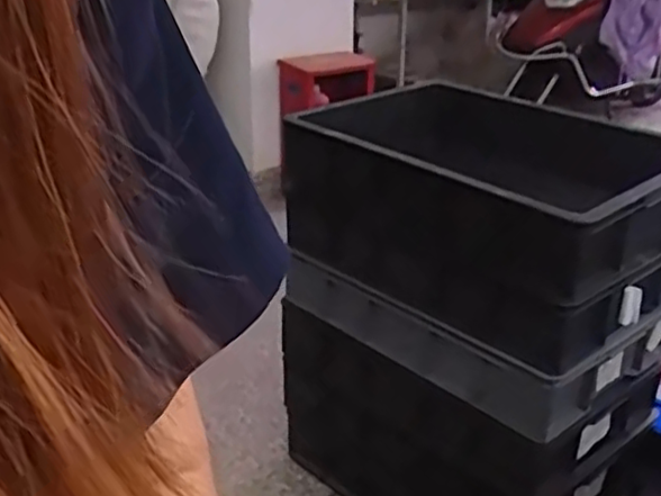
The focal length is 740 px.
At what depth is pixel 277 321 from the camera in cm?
150.6

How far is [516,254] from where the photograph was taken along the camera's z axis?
1052 mm

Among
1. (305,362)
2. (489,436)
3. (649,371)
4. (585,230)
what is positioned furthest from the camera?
(305,362)

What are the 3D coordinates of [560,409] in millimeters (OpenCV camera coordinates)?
(337, 237, 1068)

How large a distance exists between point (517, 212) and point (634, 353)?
0.40 meters

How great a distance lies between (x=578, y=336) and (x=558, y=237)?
0.15 meters

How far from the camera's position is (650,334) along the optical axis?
123.1 cm

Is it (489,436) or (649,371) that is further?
(649,371)

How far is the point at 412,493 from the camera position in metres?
1.37

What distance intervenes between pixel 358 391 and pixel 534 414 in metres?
0.41

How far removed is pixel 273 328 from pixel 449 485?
0.47 metres

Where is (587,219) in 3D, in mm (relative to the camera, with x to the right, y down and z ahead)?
(325, -35, 929)

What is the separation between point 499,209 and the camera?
105.4 centimetres

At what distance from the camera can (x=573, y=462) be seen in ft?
3.85

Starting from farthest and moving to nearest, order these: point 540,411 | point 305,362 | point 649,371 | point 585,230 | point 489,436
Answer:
point 305,362, point 649,371, point 489,436, point 540,411, point 585,230

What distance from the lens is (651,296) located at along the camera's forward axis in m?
1.16

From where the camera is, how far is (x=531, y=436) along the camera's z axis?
105.9 cm

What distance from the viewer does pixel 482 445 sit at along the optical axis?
1187 millimetres

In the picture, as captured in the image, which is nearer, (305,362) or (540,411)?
(540,411)

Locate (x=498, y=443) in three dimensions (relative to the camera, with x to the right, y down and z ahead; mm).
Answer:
(265, 308, 1150)

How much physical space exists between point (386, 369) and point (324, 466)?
32.3 centimetres

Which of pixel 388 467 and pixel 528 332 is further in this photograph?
pixel 388 467

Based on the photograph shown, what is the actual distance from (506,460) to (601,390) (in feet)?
0.64
